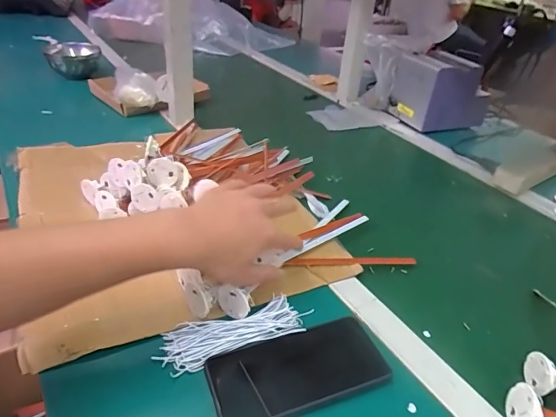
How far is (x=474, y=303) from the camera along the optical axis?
50.2 centimetres

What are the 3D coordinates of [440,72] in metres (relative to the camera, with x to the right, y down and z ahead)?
(0.320, -0.268, 0.823)

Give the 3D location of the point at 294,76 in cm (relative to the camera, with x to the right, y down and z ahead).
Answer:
(4.7, -38.9, 123.5)

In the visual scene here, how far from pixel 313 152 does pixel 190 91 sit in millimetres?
290

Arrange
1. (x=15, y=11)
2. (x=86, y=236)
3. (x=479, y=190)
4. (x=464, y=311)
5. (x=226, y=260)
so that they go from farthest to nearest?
(x=15, y=11)
(x=479, y=190)
(x=464, y=311)
(x=226, y=260)
(x=86, y=236)

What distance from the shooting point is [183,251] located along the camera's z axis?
0.36 m

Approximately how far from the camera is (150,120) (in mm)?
849

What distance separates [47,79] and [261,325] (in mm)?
838

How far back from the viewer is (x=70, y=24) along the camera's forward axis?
1368 mm

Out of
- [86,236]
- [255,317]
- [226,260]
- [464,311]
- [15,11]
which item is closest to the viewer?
[86,236]

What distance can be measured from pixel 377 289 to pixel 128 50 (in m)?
1.26

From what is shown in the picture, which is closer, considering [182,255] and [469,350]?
[182,255]

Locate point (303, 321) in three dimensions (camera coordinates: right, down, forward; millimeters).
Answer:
(27, 121, 449)

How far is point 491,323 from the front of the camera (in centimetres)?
48.1

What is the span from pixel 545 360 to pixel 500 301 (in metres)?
0.12

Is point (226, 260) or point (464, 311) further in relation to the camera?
point (464, 311)

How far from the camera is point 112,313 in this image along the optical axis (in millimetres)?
436

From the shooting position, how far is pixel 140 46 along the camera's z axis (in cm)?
139.5

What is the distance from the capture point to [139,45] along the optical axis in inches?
54.87

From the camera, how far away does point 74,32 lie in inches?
53.56

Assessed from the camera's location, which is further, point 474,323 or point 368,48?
point 368,48

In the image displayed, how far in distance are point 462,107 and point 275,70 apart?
0.58 m

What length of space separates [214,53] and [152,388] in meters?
1.14
